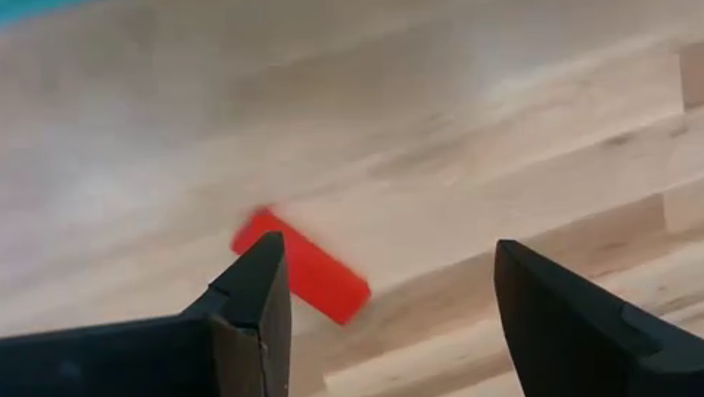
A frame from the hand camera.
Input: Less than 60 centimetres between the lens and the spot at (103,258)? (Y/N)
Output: Y
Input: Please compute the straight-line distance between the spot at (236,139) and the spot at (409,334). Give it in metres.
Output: 0.154 metres
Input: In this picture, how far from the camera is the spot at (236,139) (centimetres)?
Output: 24.6 centimetres
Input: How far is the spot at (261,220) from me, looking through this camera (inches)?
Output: 10.2 inches
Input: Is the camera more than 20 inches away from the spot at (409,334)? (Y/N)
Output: N
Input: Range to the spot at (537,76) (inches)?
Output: 9.8 inches
